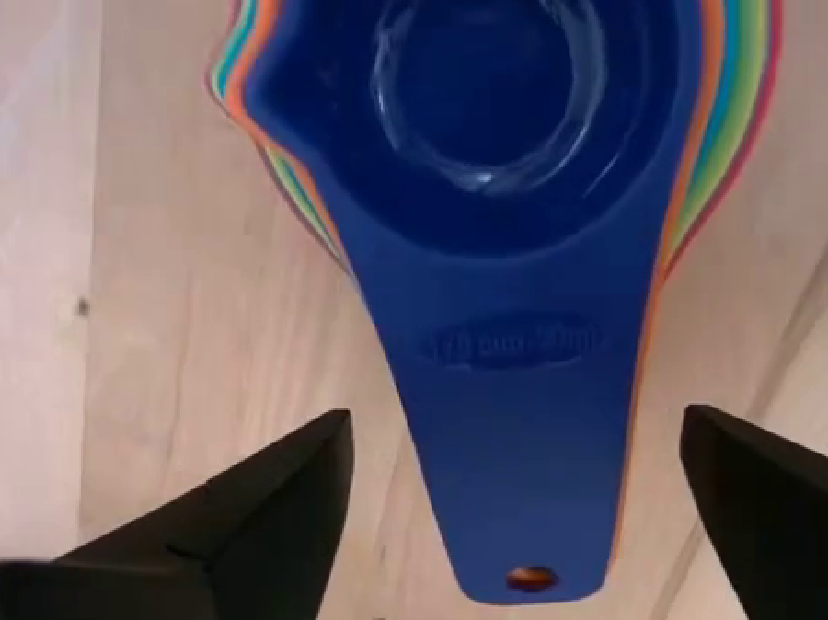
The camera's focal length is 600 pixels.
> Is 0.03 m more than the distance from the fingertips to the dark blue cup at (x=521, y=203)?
Nope
